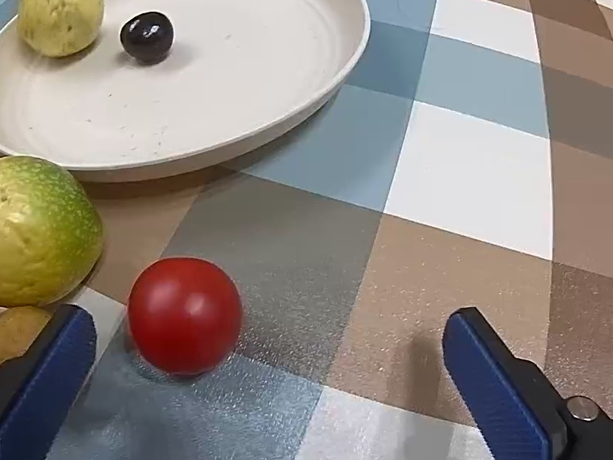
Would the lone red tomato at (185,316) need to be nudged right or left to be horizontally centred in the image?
right

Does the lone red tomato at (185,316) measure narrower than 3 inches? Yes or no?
yes

